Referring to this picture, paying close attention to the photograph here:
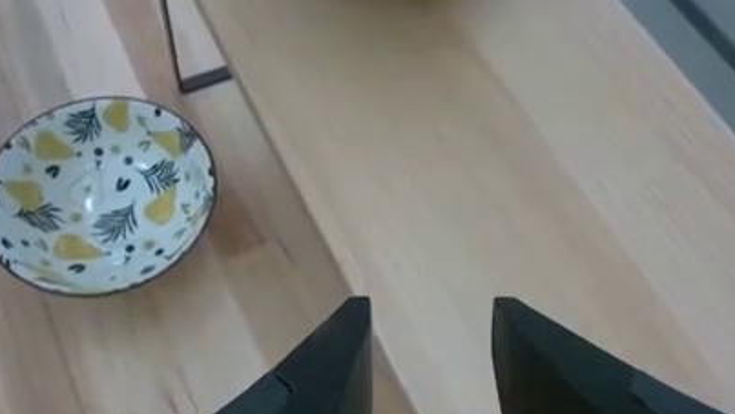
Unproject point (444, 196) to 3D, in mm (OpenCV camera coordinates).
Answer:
(30, -4, 234)

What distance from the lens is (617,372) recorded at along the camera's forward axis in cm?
7.3

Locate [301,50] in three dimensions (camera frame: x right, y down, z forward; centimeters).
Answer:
(-2.9, -6.8, 25.9)

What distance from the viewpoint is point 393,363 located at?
0.659ft

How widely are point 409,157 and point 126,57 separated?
0.278 metres

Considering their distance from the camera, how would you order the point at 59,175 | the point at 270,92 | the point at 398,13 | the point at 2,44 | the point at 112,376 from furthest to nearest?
the point at 2,44 > the point at 59,175 > the point at 112,376 > the point at 398,13 > the point at 270,92

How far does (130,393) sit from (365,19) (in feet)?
0.767

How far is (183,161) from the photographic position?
35.3 centimetres

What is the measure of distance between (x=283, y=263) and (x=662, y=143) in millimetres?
222

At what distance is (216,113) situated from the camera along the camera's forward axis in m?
0.413

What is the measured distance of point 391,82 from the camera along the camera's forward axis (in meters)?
0.257

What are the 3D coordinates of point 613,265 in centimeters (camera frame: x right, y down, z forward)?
(9.6, 2.3, 22.9)

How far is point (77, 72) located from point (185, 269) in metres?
0.169

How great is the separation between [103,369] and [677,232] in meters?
0.298

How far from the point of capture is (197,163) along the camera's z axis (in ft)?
1.123

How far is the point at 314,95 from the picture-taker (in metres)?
0.249

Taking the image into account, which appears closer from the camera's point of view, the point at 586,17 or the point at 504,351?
the point at 504,351

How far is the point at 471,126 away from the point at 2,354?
0.280m

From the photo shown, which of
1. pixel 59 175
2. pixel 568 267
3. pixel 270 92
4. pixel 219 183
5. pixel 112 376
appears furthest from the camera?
pixel 219 183

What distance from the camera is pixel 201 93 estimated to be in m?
0.419

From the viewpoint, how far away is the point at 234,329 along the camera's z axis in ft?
1.137

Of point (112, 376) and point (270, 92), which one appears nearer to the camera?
point (270, 92)
